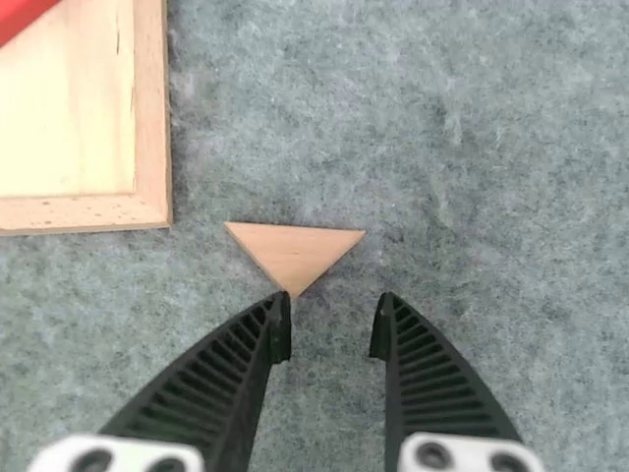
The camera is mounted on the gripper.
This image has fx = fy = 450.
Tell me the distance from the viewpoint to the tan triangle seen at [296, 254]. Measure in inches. 5.9 in.
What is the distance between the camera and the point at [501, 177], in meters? 0.177 m.
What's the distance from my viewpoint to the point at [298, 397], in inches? 5.8 in.
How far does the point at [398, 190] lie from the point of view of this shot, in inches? 6.7 in.
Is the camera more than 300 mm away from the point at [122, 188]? No.
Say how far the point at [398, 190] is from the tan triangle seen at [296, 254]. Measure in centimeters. 4.9 cm.
